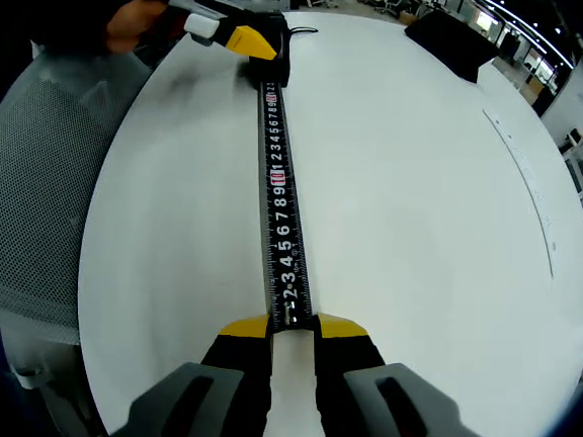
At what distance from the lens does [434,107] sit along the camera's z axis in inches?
8.21

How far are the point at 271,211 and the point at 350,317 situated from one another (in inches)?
3.38

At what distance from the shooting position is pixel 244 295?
0.130m

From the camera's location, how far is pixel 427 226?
0.484 ft

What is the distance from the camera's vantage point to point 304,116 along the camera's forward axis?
0.190m

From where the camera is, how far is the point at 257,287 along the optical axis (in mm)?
132

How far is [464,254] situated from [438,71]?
14.20 inches

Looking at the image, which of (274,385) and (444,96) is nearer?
(274,385)

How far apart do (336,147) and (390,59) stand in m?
0.256

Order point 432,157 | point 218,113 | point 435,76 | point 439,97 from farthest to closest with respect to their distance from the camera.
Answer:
point 435,76, point 439,97, point 218,113, point 432,157

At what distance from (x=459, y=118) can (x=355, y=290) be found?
27.4 centimetres

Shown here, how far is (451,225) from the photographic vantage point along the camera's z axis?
0.147m

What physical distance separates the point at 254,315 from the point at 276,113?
0.164 meters

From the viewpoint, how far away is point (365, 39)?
0.291 meters

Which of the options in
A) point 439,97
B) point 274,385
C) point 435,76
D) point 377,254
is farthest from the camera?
point 435,76

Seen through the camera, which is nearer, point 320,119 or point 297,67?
point 320,119

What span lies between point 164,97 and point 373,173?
0.276 m

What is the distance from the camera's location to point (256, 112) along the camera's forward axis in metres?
0.193

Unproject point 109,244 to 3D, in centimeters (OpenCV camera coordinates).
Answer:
(-16.4, 2.4, 14.2)

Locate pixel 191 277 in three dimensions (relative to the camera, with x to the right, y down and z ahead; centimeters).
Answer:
(-6.9, 4.1, 13.4)

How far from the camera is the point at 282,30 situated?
15.5cm

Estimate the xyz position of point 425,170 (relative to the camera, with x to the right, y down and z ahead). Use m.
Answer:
(0.124, -0.044, 0.168)
